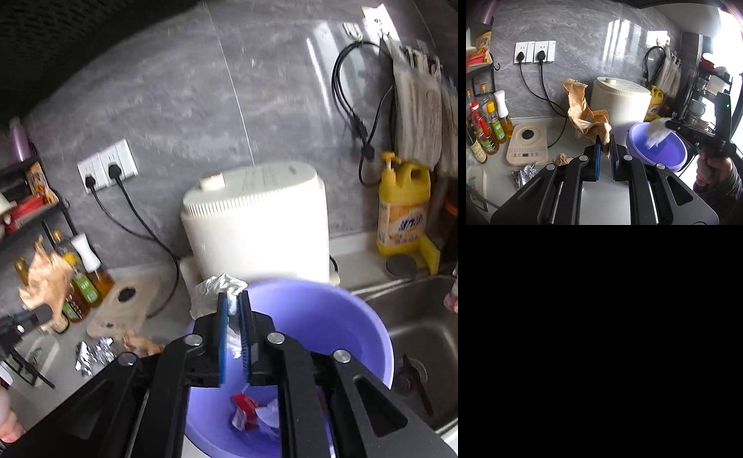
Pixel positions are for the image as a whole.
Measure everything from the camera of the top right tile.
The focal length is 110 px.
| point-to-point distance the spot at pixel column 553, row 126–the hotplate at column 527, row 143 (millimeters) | 171 |
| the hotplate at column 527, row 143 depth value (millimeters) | 314 |
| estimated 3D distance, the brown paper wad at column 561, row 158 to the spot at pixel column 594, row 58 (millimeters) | 403 |
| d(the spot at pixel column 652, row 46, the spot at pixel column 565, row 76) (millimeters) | 516 |
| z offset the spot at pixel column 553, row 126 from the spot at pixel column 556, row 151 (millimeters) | 116 |
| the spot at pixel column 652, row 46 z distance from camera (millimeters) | 501 |
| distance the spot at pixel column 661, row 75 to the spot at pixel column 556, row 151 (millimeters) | 689 |
